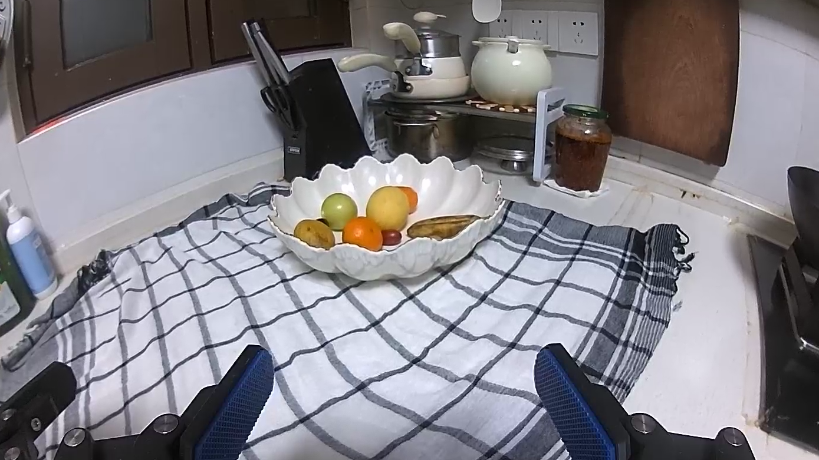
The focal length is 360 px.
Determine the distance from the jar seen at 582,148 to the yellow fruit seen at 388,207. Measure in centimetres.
around 35 cm

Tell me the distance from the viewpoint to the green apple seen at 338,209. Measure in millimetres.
around 460 mm

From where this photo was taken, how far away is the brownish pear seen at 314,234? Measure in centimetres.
around 37 cm

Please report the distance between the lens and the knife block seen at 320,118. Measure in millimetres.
around 620 mm

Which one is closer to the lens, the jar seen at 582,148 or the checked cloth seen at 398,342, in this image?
the checked cloth

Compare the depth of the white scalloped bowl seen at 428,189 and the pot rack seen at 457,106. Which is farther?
the pot rack

